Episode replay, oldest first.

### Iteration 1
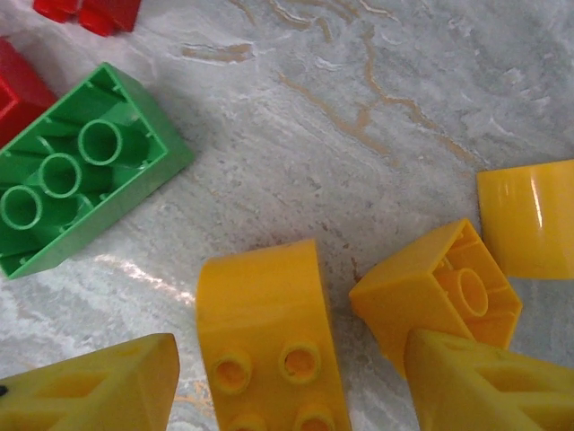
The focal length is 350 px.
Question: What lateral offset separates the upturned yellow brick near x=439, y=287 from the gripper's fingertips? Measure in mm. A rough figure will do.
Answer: 35 millimetres to the right, more or less.

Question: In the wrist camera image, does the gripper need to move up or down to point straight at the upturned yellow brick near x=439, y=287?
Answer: Head up to aim at the upturned yellow brick near x=439, y=287.

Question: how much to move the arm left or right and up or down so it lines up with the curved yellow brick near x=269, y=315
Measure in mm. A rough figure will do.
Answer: Needs 5 millimetres to the left and 17 millimetres up to point at the curved yellow brick near x=269, y=315.


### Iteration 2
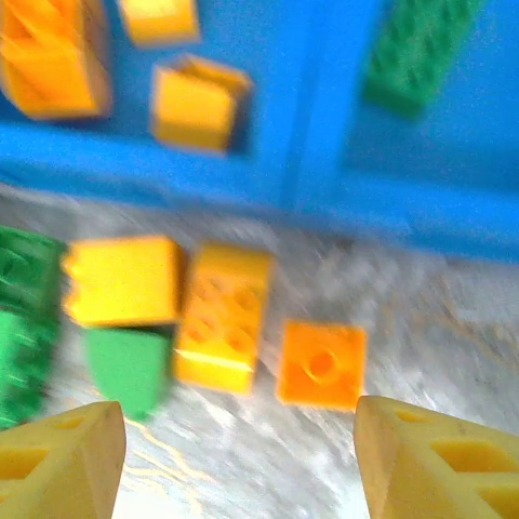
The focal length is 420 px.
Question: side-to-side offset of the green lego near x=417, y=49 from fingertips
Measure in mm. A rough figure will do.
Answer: Roughly 77 millimetres to the right for the green lego near x=417, y=49.


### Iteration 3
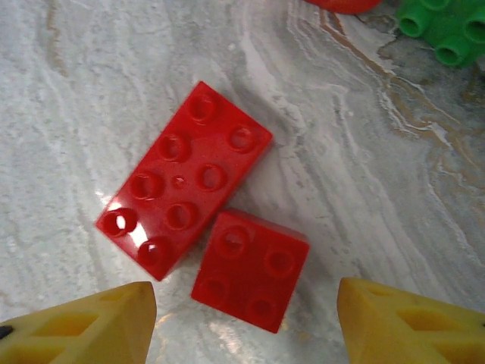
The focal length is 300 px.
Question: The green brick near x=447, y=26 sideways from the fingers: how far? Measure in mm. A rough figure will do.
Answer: 63 millimetres to the right, approximately.

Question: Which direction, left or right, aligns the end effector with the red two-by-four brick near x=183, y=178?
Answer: That's left.

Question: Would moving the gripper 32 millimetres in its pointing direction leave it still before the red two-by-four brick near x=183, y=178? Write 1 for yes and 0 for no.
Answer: 0


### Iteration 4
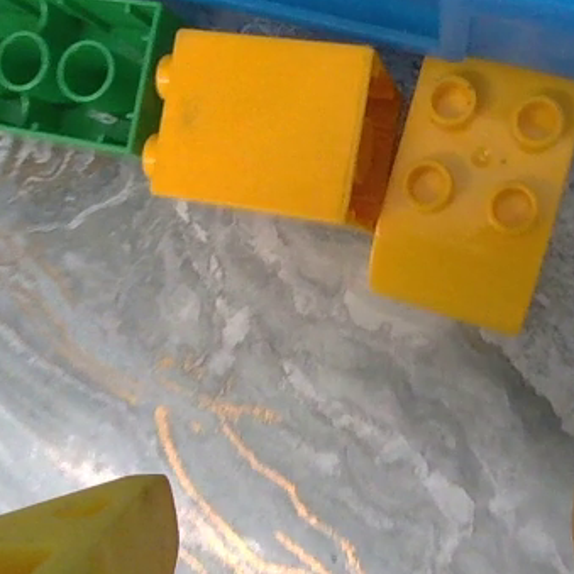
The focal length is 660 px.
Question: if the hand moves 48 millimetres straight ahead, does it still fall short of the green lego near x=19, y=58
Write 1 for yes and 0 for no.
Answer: 1

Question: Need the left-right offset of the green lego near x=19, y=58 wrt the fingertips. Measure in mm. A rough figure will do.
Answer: I'd say 78 millimetres to the left.

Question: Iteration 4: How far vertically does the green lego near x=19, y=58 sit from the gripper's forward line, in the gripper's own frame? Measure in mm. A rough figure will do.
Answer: Around 49 millimetres up, I think.

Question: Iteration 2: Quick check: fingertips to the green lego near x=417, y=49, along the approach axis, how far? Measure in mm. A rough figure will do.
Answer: About 130 millimetres along the axis.

